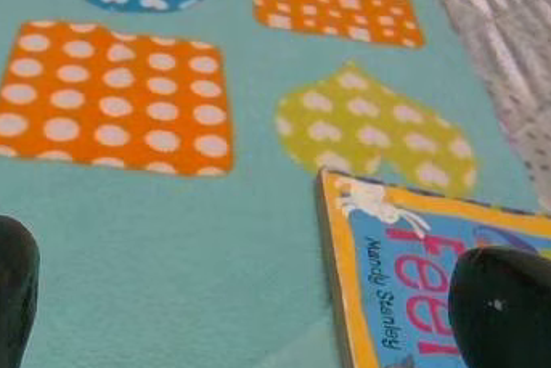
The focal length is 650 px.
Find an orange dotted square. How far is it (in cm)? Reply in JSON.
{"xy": [92, 94], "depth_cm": 39.3}
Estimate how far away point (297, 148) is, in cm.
39.0
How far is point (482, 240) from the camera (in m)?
0.350
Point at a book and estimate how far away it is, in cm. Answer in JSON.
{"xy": [395, 238], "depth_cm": 33.4}
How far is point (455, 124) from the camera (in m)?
0.437
